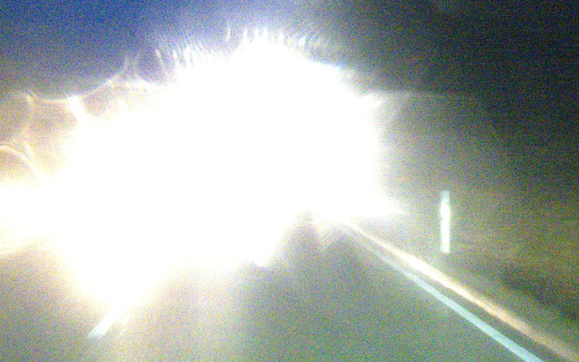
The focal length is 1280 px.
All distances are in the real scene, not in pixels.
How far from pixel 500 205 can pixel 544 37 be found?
321 inches

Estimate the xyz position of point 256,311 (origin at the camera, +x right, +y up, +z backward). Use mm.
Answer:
(-337, -1323, -13033)

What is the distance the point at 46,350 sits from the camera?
10.5 meters

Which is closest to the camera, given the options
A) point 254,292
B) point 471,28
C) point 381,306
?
point 381,306

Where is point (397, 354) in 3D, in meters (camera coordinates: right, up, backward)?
(0.88, -1.40, -10.33)

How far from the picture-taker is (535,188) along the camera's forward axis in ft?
77.8

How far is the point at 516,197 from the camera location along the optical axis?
23.8 m

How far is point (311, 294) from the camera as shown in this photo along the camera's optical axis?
578 inches

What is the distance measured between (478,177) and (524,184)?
714 centimetres

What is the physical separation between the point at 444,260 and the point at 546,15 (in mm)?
14633

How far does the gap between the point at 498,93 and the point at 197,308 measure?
72.3 feet

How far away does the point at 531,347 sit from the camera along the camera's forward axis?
10275 mm

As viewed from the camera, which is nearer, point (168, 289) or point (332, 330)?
point (332, 330)

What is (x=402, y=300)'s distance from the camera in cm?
1462

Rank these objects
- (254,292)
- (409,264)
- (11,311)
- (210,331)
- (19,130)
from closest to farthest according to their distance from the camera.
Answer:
(210,331)
(11,311)
(254,292)
(409,264)
(19,130)

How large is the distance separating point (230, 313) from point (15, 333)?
229cm

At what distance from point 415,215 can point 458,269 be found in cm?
1533

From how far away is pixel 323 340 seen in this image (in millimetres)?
11018

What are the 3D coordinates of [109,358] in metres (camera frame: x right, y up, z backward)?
(-1.40, -1.37, -9.95)

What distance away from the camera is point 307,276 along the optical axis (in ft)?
54.9

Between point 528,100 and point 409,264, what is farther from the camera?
point 528,100

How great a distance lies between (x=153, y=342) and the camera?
10.8 metres

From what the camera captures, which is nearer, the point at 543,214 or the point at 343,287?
the point at 343,287
